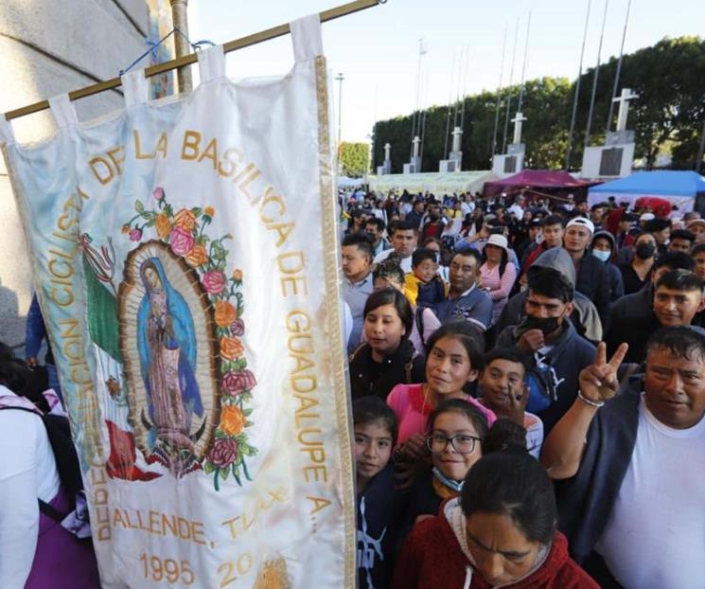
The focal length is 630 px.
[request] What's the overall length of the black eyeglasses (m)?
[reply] Maybe 0.14 meters.
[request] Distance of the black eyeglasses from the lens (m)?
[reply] Estimated at 1.62 meters.
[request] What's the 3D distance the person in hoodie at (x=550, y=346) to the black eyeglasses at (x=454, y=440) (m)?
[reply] I get 0.76 meters.
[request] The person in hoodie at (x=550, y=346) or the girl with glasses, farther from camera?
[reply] Farther: the person in hoodie
